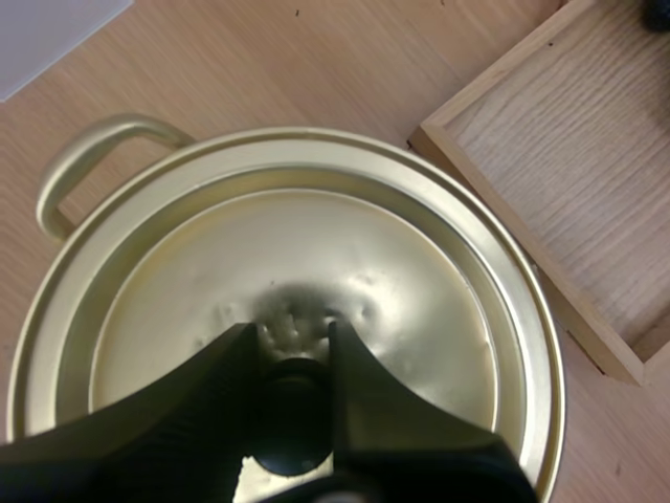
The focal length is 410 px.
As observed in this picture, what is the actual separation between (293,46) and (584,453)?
25.9 cm

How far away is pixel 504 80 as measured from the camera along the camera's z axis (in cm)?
20.7

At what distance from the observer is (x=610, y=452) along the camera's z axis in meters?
0.208

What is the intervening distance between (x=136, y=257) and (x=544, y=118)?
0.654ft

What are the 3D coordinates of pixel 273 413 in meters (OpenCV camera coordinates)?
(-0.020, 0.047, 0.118)

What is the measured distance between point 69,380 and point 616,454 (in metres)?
0.249

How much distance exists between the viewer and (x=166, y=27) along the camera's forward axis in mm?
209

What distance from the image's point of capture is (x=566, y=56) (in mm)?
209

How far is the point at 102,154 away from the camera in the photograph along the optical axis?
11.7 cm

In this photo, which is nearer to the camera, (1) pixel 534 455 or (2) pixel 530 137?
(1) pixel 534 455

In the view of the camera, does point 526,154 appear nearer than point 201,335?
No

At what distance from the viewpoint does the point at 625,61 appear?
0.211 meters

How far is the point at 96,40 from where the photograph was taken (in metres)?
0.207

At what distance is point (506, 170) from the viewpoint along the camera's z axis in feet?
0.673

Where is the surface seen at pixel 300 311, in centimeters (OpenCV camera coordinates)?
(-1.4, 2.1, 14.0)

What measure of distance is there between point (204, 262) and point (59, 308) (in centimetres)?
4.6

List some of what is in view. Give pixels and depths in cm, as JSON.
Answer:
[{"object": "lid", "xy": [345, 263], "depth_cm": 14.1}]
